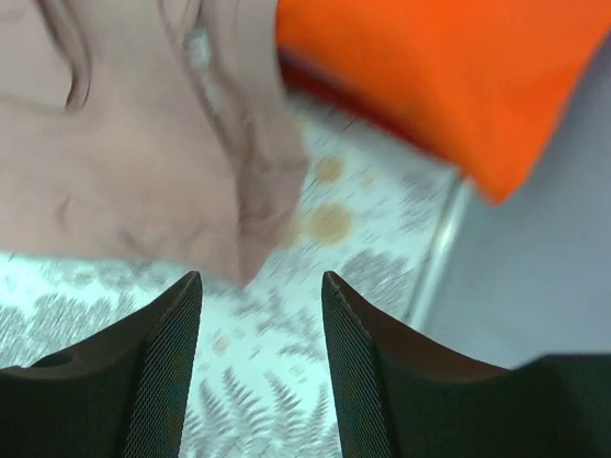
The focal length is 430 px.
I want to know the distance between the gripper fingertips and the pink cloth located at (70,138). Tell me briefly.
Around 187 mm to the pink cloth.
